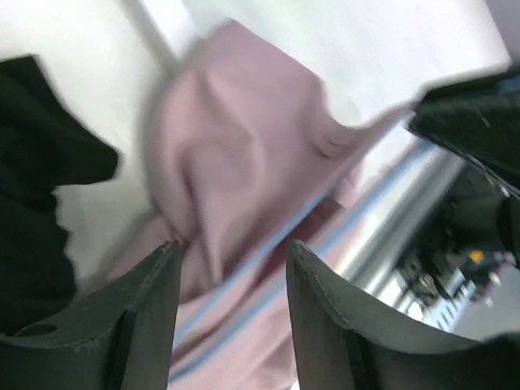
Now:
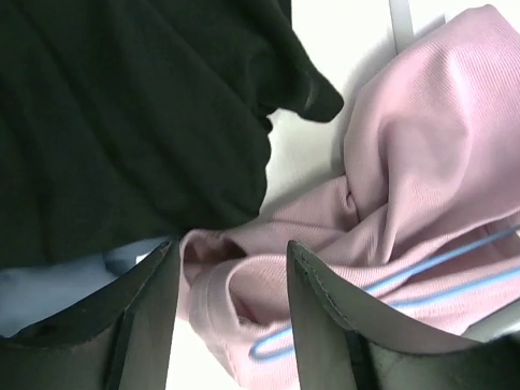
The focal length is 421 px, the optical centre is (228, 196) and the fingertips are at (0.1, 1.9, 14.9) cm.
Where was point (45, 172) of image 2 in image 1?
out of view
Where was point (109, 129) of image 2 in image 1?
out of view
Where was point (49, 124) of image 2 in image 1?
out of view
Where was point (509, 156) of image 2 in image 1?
[298, 143]
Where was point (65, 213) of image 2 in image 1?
out of view
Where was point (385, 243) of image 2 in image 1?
[211, 265]
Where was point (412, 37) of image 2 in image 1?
[177, 62]
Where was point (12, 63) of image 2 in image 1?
out of view
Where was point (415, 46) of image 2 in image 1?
[179, 74]
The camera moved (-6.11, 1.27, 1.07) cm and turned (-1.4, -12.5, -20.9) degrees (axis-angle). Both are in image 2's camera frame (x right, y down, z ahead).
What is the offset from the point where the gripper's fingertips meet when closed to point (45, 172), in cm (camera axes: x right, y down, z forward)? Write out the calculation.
Same point in image 1: out of view, so can't triangulate
Estimated depth ≈ 19.2 cm
Right of the camera = (x − centre x) × depth ÷ focal length = (45 − 228) × 19.2 ÷ 421 = -8.3 cm
Down from the camera = (y − centre y) × depth ÷ focal length = (172 − 196) × 19.2 ÷ 421 = -1.1 cm
From the fingertips = (right, down, depth) − fingertips = (-8.3, -1.1, 19.2) − (0.1, 1.9, 14.9) = (-8.4, -3.0, 4.3) cm
If I closed now, would that point be between the fingertips? no
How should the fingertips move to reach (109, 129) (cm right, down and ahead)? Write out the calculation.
Same point in image 1: out of view, so can't triangulate
Estimated depth ≈ 19.8 cm
Right of the camera = (x − centre x) × depth ÷ focal length = (109 − 228) × 19.8 ÷ 421 = -5.6 cm
Down from the camera = (y − centre y) × depth ÷ focal length = (129 − 196) × 19.8 ÷ 421 = -3.2 cm
From the fingertips = (right, down, depth) − fingertips = (-5.6, -3.2, 19.8) − (0.1, 1.9, 14.9) = (-5.7, -5.1, 4.9) cm
If I closed now, would that point be between the fingertips? no
